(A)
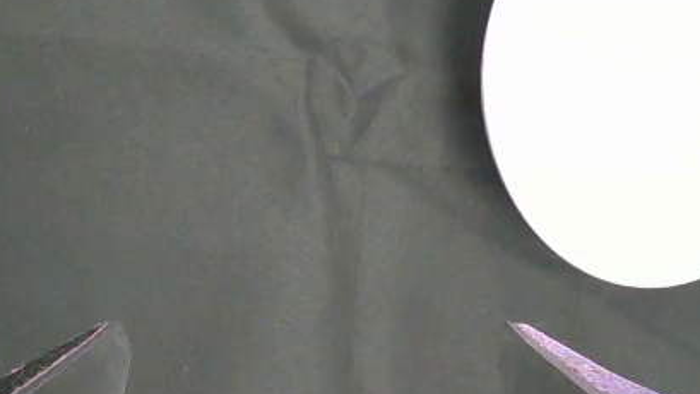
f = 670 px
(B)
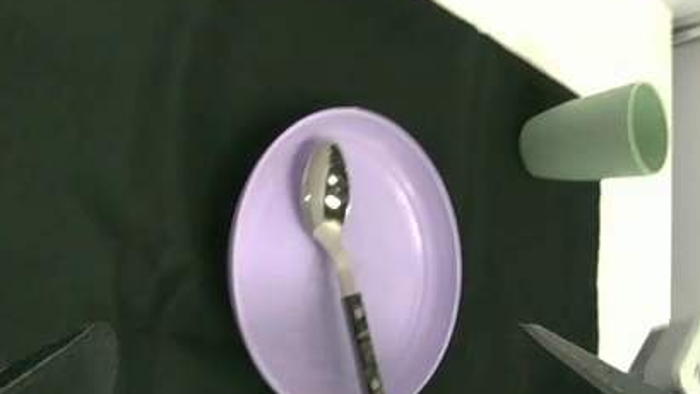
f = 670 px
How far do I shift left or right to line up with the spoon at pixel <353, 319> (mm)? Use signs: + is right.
+23
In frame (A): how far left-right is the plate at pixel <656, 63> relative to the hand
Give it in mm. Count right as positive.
+175
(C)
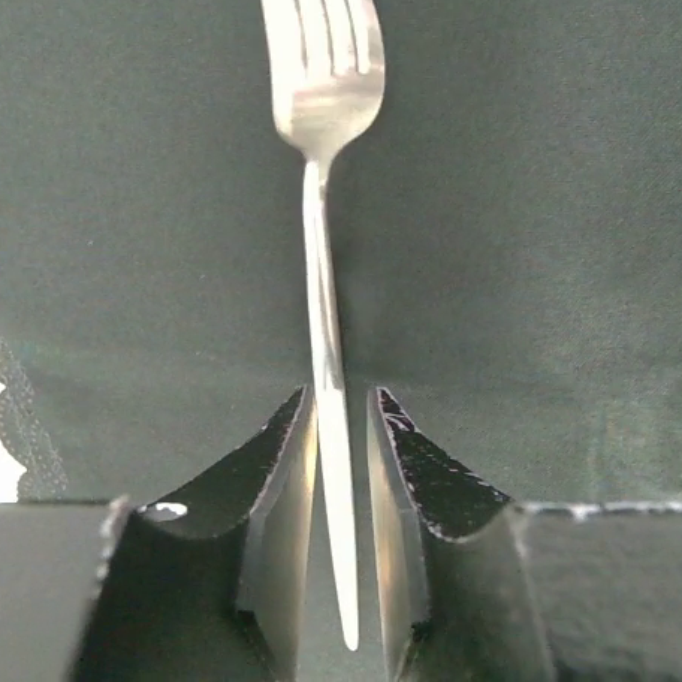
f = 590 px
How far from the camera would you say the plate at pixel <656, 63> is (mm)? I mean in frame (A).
342
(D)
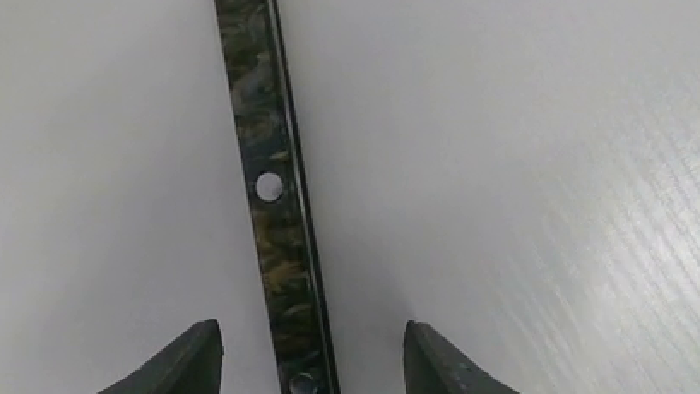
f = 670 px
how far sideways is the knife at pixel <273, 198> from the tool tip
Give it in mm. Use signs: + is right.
-8
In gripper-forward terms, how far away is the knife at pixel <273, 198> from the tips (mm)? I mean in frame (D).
24
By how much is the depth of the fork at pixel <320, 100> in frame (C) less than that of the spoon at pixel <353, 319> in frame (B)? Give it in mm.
292
